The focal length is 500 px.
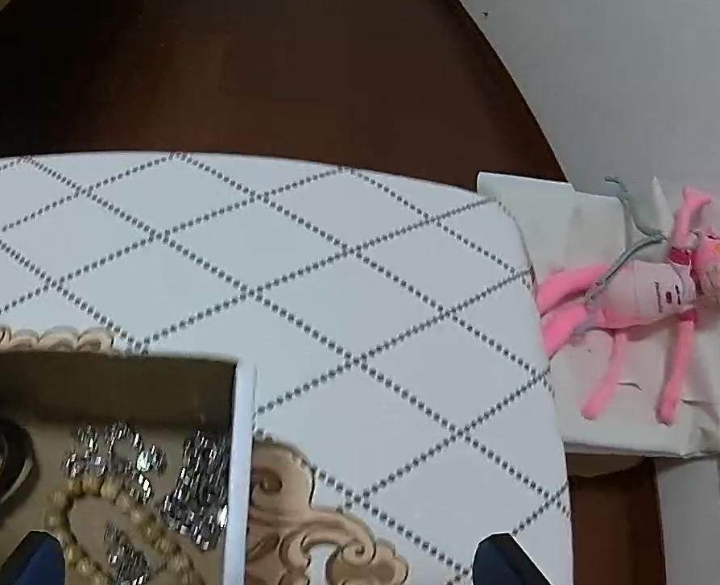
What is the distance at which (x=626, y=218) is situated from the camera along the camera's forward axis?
0.72 meters

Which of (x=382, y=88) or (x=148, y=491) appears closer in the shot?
(x=148, y=491)

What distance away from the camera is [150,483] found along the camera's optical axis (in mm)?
183

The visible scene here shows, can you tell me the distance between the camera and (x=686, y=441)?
23.26 inches

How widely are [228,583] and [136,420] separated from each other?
9.9 centimetres

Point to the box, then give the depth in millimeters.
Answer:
(236, 533), 123 millimeters

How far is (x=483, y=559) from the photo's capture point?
0.318ft

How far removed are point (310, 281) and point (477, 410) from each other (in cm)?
10.9

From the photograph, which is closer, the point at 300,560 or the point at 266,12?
the point at 300,560

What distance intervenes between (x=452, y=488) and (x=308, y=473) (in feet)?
0.23

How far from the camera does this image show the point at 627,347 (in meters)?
0.65

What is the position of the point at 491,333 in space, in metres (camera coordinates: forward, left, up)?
(0.273, -0.074, -0.021)

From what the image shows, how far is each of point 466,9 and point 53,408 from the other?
67.41 inches

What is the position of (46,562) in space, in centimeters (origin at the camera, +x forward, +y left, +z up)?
(7.2, 6.1, -5.1)

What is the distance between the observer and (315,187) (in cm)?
30.0

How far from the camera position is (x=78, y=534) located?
0.16 metres

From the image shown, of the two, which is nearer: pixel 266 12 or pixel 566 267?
pixel 566 267

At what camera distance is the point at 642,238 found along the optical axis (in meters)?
0.65

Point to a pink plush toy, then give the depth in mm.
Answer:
(651, 308), 608 mm
